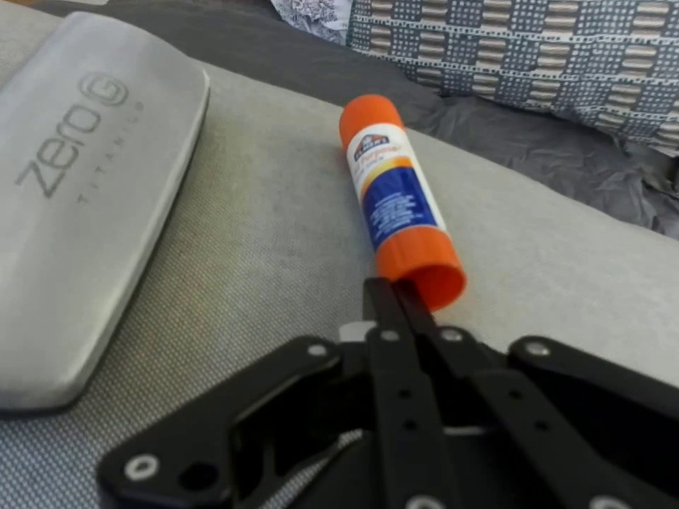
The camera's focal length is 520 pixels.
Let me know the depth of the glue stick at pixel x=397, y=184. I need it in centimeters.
19.0 cm.

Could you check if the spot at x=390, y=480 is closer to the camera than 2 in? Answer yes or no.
No.

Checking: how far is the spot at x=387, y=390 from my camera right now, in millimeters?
99 mm.

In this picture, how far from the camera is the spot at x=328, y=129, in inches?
9.9 in.

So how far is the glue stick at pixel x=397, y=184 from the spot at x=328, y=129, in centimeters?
7.7 cm.

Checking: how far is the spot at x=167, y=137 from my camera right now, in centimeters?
16.9 cm.

